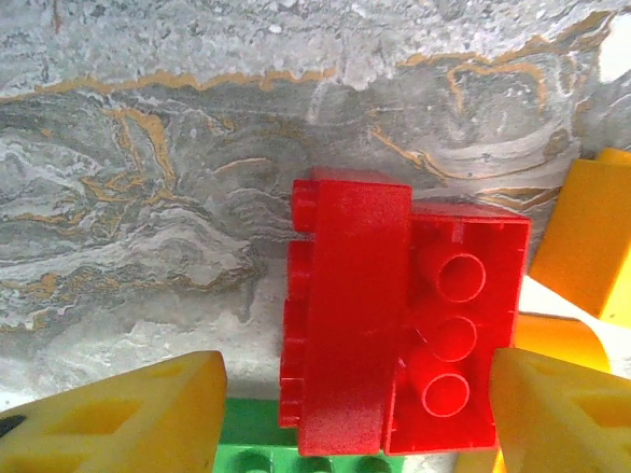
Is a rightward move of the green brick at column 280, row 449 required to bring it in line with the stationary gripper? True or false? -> true
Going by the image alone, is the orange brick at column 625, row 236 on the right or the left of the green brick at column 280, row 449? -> right
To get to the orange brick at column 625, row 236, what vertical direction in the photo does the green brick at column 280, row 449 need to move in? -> up
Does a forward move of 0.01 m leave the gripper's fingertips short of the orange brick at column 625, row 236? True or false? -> true
